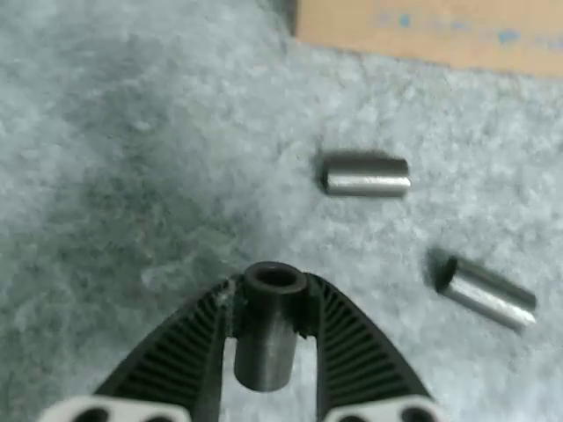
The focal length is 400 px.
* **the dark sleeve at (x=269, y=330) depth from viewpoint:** 113 mm
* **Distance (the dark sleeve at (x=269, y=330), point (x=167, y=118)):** 115 mm
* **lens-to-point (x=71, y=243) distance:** 166 mm
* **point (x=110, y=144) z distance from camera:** 178 mm
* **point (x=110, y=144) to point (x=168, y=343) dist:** 118 mm
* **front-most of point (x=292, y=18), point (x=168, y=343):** Point (x=168, y=343)
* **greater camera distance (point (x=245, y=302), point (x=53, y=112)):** Point (x=53, y=112)
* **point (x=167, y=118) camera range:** 182 mm
